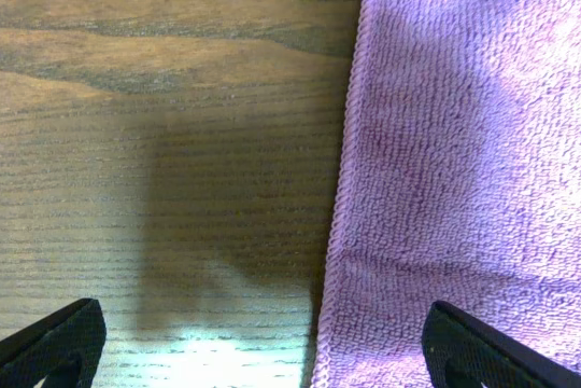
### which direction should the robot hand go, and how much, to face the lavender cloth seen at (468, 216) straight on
71 mm right and 15 mm up

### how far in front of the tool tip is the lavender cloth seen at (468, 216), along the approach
31 mm

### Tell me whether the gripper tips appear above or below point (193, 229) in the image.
below

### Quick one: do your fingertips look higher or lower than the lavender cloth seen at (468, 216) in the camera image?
lower

